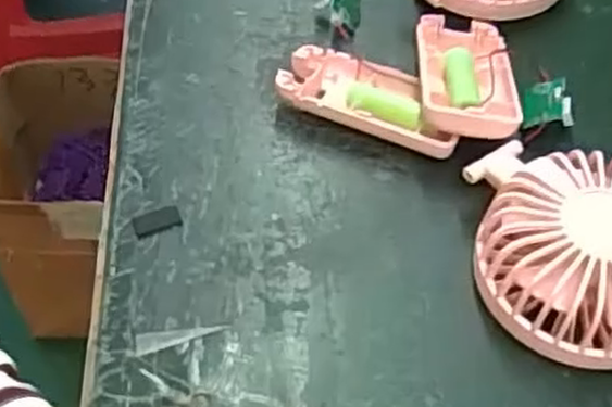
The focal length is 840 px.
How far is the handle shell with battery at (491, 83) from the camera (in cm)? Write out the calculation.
Edges: (473, 21), (473, 139)
True span ≈ 6.0 cm
Span in the image = 139 − 21 = 118 px
Distance = focal length × true span / span in the image = 840 × 6.0 / 118 = 42.7 cm
